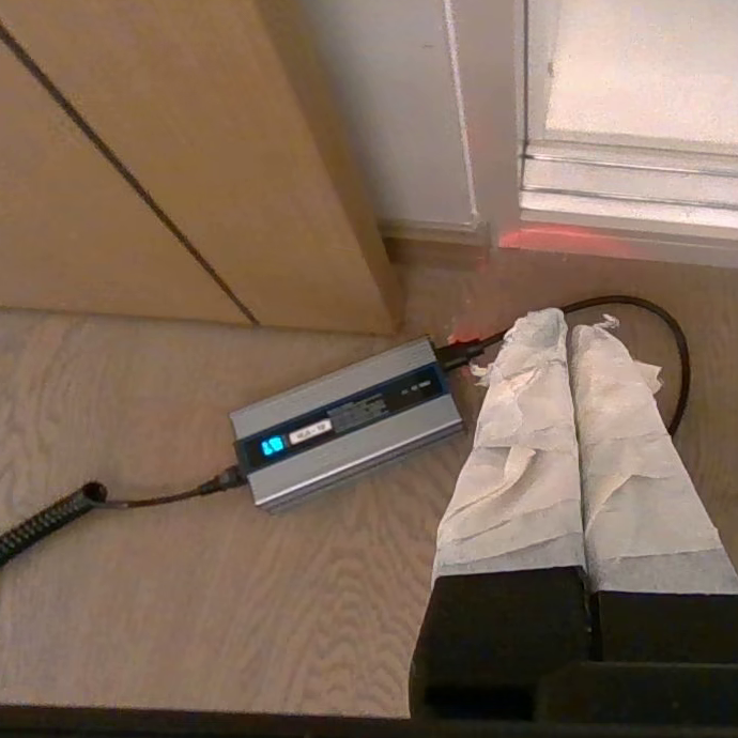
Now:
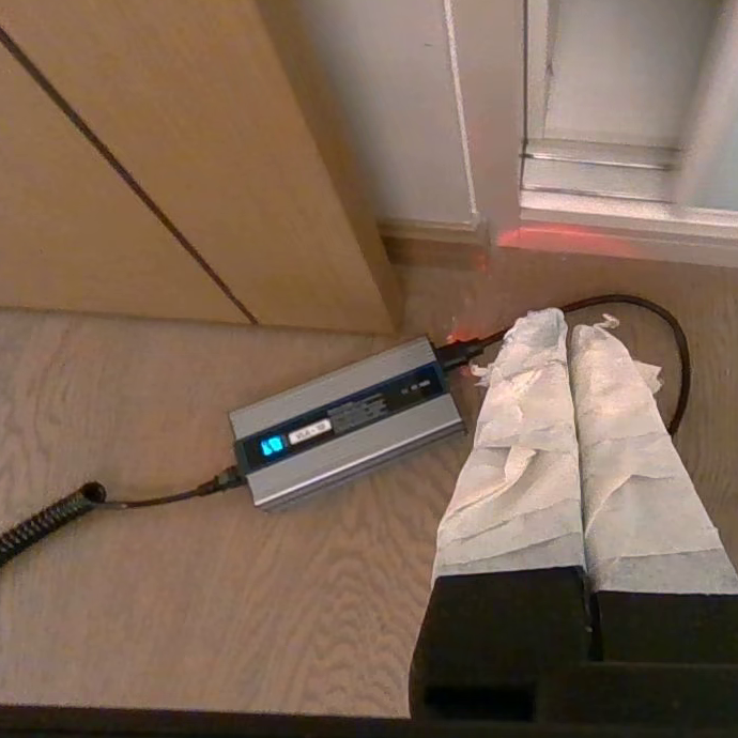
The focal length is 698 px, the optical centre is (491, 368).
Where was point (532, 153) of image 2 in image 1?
[532, 154]
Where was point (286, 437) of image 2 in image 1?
[286, 438]
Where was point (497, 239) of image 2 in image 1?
[498, 239]
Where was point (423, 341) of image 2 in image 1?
[423, 342]
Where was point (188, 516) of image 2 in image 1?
[189, 515]
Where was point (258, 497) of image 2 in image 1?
[259, 497]
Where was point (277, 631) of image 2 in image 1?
[277, 631]
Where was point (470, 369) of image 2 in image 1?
[470, 369]
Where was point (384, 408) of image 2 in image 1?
[385, 408]
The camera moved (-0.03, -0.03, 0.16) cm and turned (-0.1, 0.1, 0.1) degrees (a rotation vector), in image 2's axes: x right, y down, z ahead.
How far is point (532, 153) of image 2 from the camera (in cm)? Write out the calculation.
Same point in image 1: (532, 154)
Lens distortion: small
With the camera's turn undone = (532, 154) rotated by (0.1, -0.1, -0.1) degrees = (530, 153)
Shift in x = 530 - 532 = -2 px, too small to triangulate
Estimated depth ≈ 78.8 cm
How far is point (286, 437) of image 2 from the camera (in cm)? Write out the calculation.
Same point in image 1: (286, 438)
Lens distortion: small
With the camera's turn undone = (286, 438) rotated by (0.1, -0.1, -0.1) degrees = (285, 437)
Shift in x = 285 - 286 = -1 px, too small to triangulate
Estimated depth ≈ 69.9 cm
